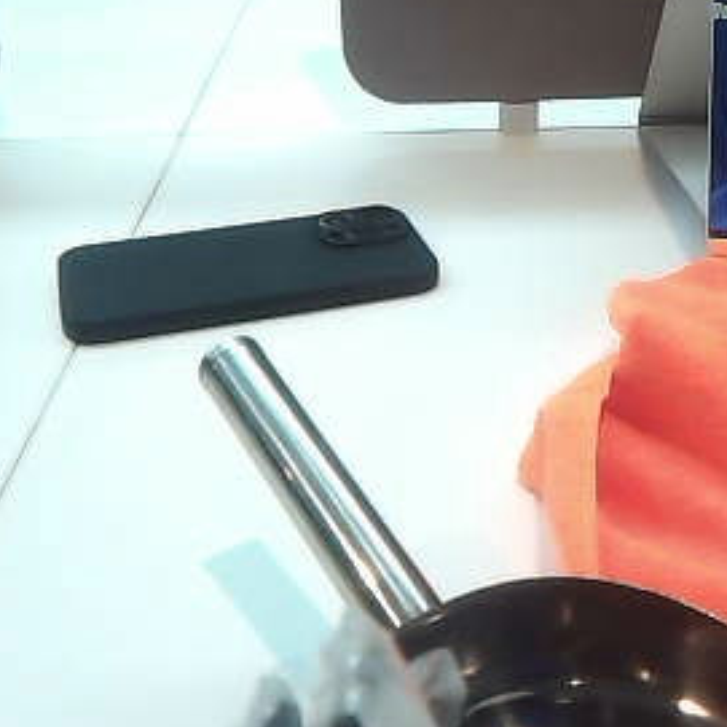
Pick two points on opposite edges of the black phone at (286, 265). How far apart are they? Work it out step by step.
Real size: about 16.0 cm
Opposite edges: (61, 298), (425, 246)
Apparent size = sqrt((425 - 61)^2 + (298 - 246)^2) = 368 px
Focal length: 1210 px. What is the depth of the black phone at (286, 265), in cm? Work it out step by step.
Depth = focal length * real size / apparent size = 1210 * 16.0 / 368 = 52.6 cm
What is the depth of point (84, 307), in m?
0.507
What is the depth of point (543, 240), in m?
0.581
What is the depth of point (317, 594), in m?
0.359
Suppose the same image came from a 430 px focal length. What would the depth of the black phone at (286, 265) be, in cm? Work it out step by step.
Depth = focal length * real size / apparent size = 430 * 16.0 / 368 = 18.7 cm
